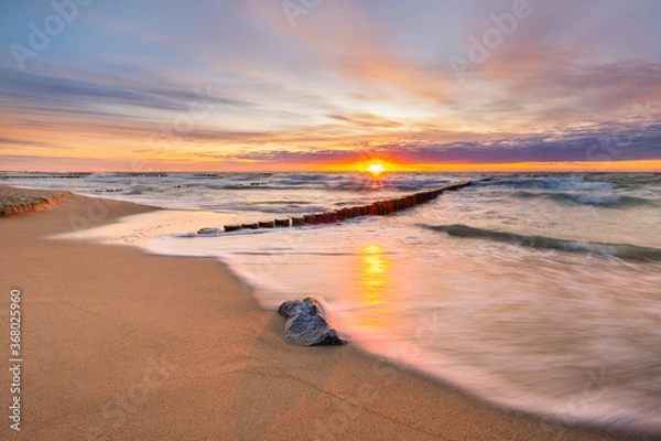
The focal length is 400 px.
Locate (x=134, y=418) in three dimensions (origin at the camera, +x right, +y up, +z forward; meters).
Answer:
(-1.15, -1.17, 2.34)

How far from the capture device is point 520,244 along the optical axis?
9.97 meters

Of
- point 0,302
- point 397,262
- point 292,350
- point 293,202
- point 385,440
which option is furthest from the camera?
point 293,202

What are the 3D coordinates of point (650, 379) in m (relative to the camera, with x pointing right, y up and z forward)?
(2.53, -1.26, 3.14)

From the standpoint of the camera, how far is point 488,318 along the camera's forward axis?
177 inches

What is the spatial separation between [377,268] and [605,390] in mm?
4159

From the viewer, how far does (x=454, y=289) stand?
5.63 meters

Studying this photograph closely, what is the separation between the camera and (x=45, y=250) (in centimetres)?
709

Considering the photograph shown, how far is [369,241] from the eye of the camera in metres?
9.93

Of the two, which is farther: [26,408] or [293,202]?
[293,202]

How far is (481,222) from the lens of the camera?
14.5 meters

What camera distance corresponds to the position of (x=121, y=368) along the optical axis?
9.53 feet

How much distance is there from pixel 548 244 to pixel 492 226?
3.31 m

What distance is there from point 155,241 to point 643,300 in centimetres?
899

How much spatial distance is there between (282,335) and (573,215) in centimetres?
1852

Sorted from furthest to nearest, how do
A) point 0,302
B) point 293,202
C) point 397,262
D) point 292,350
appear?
point 293,202 > point 397,262 > point 0,302 > point 292,350

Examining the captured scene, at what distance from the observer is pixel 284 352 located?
10.7 ft

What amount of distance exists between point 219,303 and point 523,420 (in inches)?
126

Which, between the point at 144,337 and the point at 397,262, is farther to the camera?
the point at 397,262

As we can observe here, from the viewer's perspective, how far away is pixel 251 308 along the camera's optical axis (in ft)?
14.5

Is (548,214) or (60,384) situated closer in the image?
(60,384)

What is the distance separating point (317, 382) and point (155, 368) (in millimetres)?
1200

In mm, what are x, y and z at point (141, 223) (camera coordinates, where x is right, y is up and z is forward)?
(-6085, -89, 12781)
